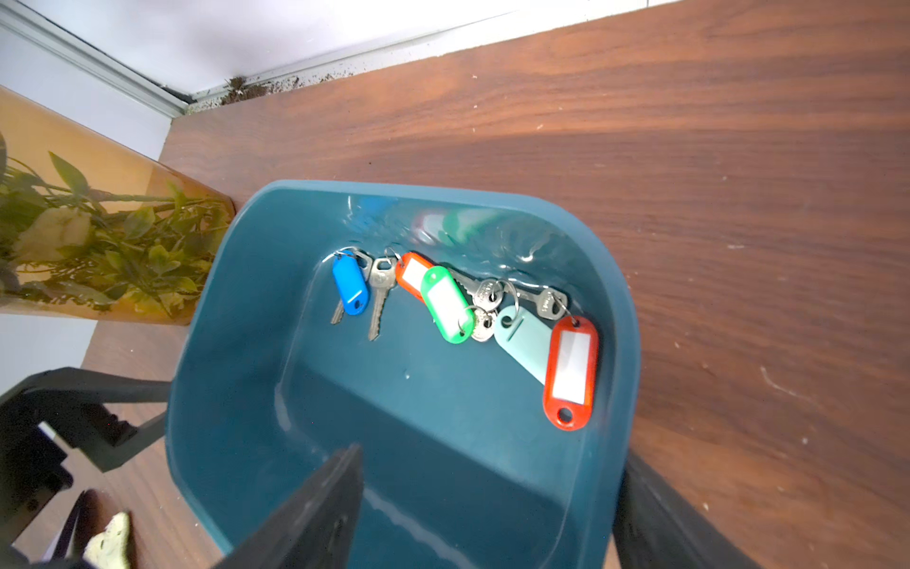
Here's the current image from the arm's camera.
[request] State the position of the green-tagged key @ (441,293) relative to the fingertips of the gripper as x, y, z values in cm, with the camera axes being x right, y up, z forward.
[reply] (-1.5, 4.6, 8.8)
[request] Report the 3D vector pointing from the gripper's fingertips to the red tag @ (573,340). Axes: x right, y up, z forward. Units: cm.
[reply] (4.8, 2.7, 5.0)
